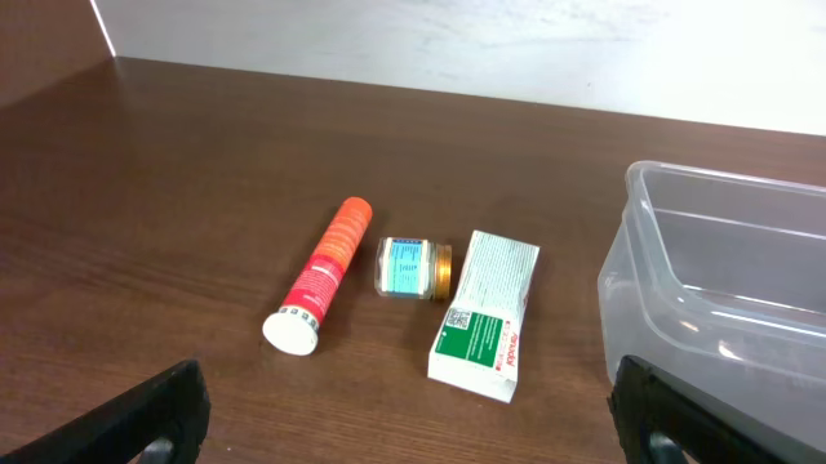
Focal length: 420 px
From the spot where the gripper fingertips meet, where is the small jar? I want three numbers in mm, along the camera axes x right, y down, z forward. [-1, -16, 189]
